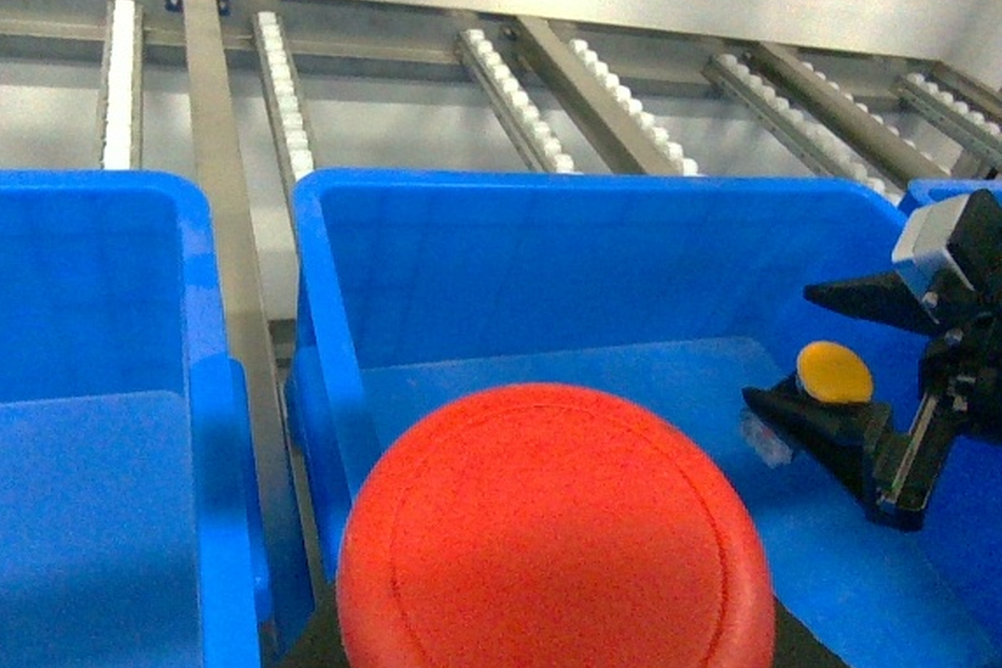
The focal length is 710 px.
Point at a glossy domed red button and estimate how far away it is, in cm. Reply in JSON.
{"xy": [553, 570], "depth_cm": 6.2}
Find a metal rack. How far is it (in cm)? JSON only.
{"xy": [118, 25], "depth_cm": 80.2}
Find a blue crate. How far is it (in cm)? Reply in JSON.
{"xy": [76, 583], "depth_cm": 36.1}
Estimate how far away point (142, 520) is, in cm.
38.9
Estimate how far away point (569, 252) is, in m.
0.47
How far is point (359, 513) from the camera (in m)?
0.07
